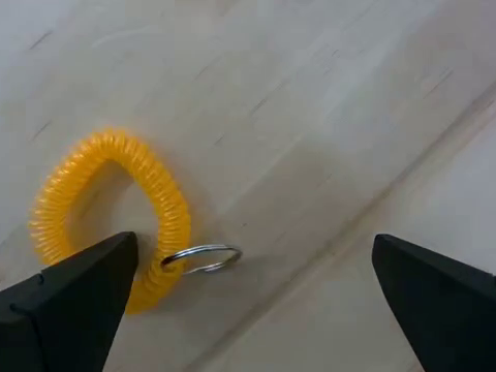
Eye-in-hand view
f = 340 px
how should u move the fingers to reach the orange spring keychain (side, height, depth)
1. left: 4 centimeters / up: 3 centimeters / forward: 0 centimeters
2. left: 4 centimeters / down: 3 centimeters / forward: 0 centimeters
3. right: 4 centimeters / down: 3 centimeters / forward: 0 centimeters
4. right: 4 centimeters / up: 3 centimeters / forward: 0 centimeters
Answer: 1
